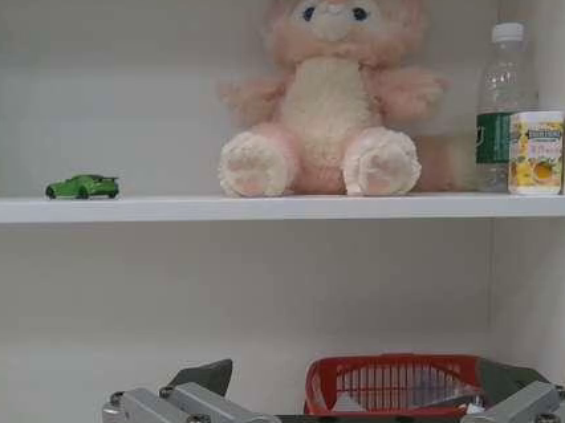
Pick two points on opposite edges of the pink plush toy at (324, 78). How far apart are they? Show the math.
Physical size: about 20.2 cm
Endpoints: (259, 78), (442, 78)
Size in the image = 442 - 259 = 183 px
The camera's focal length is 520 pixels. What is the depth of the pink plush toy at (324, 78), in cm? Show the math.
Depth = focal length * physical size / size in the image = 520 * 20.2 / 183 = 57.4 cm
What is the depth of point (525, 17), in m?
0.586
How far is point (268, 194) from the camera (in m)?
0.506
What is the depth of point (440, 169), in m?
0.637
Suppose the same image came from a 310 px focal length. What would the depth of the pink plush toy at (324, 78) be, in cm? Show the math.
Depth = focal length * physical size / size in the image = 310 * 20.2 / 183 = 34.2 cm
